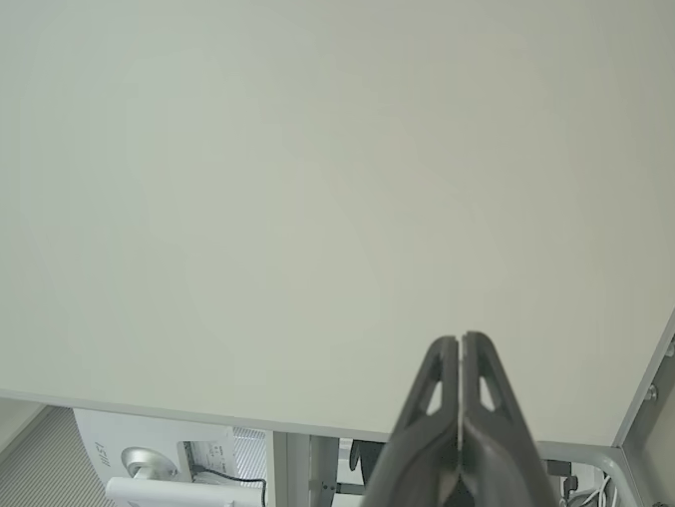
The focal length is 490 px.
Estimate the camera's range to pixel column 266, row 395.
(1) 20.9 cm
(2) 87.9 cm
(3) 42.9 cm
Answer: 2
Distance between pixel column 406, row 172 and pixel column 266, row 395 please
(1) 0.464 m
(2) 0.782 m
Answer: 1
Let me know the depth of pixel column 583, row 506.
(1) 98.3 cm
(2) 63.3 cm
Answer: 1
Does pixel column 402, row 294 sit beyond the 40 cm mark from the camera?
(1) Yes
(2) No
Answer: 1
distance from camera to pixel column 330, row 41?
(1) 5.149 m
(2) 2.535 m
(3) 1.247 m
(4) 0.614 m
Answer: 4
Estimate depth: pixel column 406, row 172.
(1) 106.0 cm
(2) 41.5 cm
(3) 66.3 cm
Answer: 3
